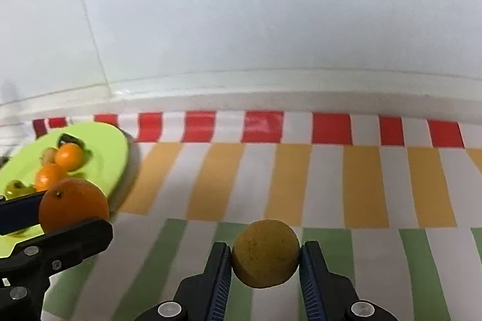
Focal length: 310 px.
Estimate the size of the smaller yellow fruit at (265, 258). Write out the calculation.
True size ≈ 2.7 cm
Edges: (265, 219), (265, 288)
Apparent size = 288 - 219 = 69 px
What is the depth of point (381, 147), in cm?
31.1
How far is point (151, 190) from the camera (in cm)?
29.1
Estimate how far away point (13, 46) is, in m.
0.322
